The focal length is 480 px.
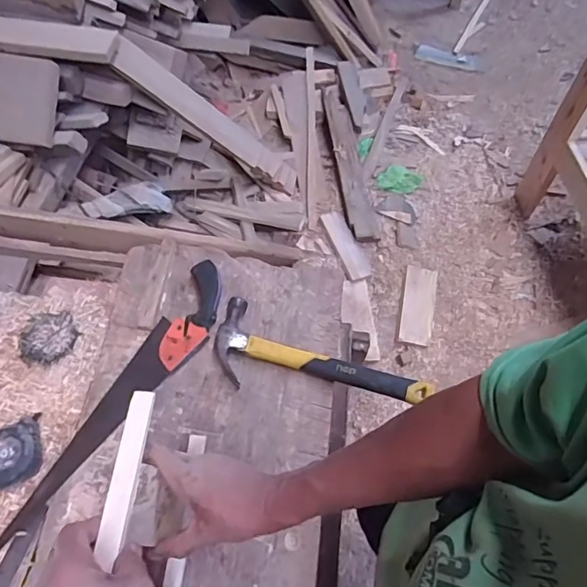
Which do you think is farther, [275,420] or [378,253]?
[378,253]

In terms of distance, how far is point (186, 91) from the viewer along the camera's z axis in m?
1.330

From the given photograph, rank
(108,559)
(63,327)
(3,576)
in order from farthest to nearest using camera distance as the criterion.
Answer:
(63,327)
(3,576)
(108,559)

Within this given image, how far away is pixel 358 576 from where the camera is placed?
1.258 metres

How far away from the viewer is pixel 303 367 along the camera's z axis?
73.2 centimetres

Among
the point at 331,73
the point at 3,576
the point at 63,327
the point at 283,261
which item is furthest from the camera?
the point at 331,73

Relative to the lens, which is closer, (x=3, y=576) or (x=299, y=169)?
(x=3, y=576)

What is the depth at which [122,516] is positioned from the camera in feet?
1.414

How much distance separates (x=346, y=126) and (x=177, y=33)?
2.270ft

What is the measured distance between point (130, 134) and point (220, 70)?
618 millimetres

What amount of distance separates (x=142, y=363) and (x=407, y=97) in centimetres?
178.8

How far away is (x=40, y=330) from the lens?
75.4cm

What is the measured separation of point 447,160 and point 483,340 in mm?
787

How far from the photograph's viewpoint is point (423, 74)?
219.8 centimetres

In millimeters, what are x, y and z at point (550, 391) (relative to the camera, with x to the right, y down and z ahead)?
(173, 65, 321)

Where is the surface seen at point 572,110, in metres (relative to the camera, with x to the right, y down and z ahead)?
(0.824, -0.541, 1.403)

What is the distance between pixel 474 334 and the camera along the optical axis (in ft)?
5.127

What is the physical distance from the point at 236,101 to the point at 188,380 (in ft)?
4.840

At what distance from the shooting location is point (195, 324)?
29.39 inches

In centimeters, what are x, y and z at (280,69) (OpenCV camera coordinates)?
(-5.4, -92.0, 198.1)

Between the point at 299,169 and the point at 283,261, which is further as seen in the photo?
the point at 299,169

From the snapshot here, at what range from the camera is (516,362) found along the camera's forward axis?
0.395 metres

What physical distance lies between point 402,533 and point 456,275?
1217mm
